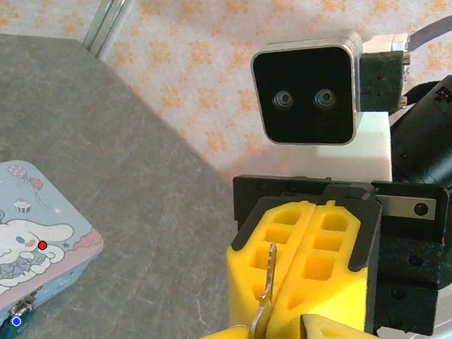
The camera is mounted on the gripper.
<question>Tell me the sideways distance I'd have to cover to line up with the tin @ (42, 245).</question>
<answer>Left: 0.215 m</answer>
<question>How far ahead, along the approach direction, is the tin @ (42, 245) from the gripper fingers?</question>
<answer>About 0.192 m</answer>
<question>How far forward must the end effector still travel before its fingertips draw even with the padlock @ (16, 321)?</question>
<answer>About 0.153 m</answer>
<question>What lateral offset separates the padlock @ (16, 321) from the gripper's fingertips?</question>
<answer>Left: 0.230 m</answer>
